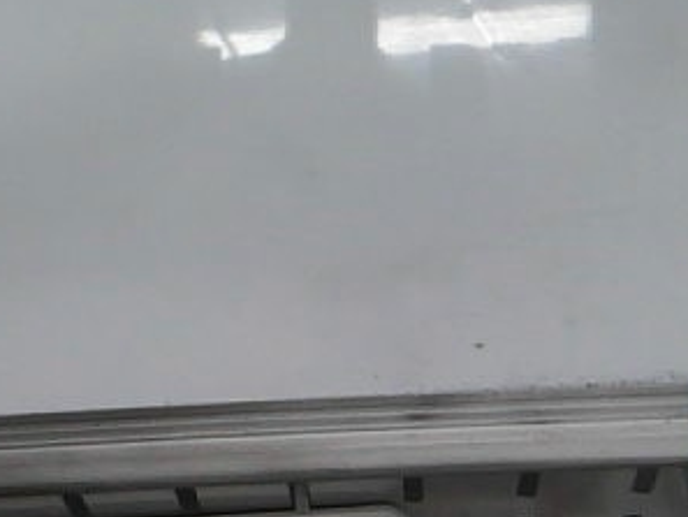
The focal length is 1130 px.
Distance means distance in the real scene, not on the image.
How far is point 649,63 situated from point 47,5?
141 mm

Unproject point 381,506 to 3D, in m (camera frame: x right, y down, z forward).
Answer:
(0.013, 0.088, 0.425)

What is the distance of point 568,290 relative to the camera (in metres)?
0.28

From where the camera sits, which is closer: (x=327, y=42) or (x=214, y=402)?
(x=327, y=42)

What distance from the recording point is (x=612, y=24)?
0.26 m

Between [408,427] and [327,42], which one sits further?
[408,427]

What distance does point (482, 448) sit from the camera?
287mm

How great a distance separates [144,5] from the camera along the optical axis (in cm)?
25.9

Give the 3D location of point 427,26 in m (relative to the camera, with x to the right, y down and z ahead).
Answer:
(0.020, -0.054, 0.261)

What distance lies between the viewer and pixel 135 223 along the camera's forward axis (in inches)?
10.75

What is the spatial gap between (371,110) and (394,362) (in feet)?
0.21

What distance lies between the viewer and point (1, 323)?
28.0 centimetres

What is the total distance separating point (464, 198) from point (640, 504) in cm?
20.4

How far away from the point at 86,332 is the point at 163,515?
0.540 feet

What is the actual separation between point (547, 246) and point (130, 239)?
0.329 ft

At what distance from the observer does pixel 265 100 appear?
266 millimetres

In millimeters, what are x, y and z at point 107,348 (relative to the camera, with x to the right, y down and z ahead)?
(-58, 22, 282)

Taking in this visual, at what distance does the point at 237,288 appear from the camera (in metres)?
0.28

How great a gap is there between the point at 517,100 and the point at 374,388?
0.257 feet

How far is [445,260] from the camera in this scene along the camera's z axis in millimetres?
277
